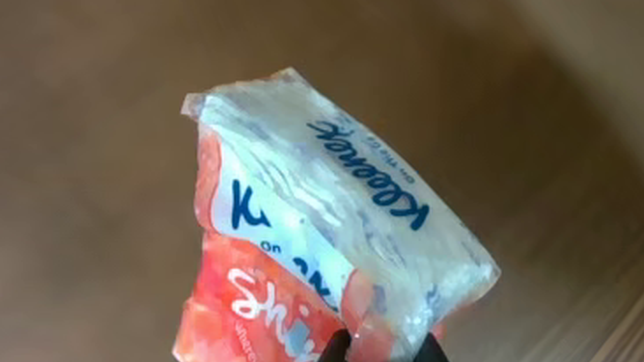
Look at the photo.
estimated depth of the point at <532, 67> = 0.254m
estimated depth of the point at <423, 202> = 0.095m
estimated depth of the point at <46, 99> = 0.211m
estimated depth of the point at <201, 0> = 0.227m
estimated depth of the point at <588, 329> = 0.241m
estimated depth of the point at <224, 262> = 0.107m
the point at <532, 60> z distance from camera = 0.254m
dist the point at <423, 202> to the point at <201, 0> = 0.164m
